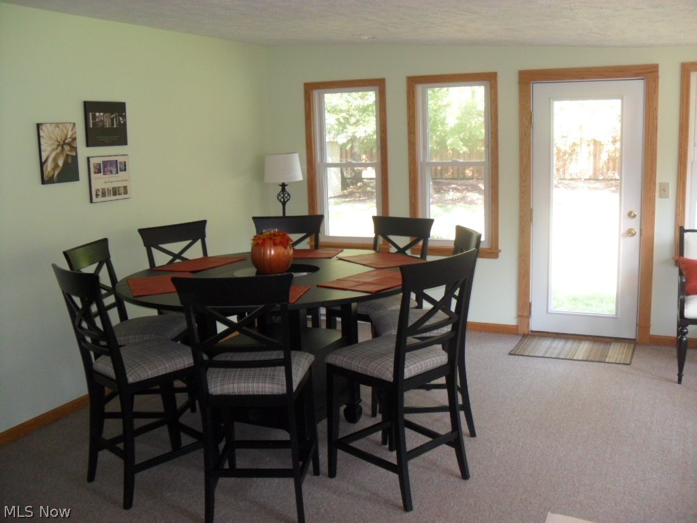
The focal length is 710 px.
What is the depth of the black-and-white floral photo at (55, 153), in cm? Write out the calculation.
Endpoints: (55, 122), (60, 183)
Real span ~ 37.1 cm
Span in pixels = sqrt((60 - 55)**2 + (183 - 122)**2) = 61 px
Depth = focal length * real span / span in pixels = 710 * 37.1 / 61 = 431.8 cm
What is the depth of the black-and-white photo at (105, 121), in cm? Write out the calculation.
Endpoints: (103, 101), (103, 147)
Real span ~ 30.4 cm
Span in pixels = 147 - 101 = 46 px
Depth = focal length * real span / span in pixels = 710 * 30.4 / 46 = 469.2 cm
